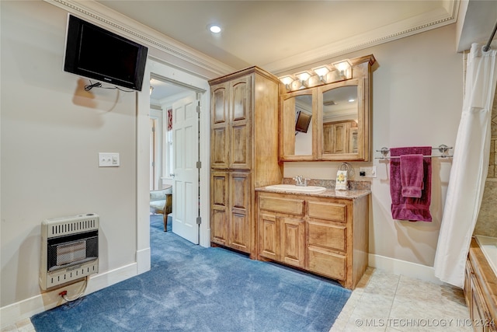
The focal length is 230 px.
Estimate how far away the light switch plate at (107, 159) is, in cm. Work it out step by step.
Edge pixels: (98, 159), (119, 159)
Actual size: about 20.0 cm
Apparent size = 119 - 98 = 21 px
Distance = focal length * actual size / apparent size = 230 * 20.0 / 21 = 219.0 cm
